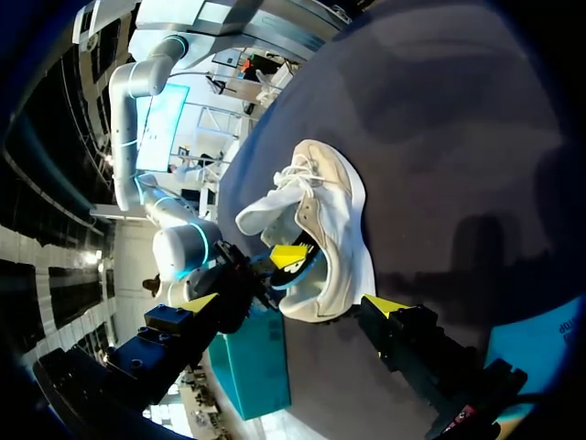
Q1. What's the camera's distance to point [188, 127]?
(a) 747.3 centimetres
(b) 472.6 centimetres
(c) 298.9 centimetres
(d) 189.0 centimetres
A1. c

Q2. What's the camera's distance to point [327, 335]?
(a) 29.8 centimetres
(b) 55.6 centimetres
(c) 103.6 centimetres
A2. a

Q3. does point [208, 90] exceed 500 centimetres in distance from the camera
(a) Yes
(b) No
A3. b

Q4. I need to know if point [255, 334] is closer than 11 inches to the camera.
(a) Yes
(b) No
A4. b

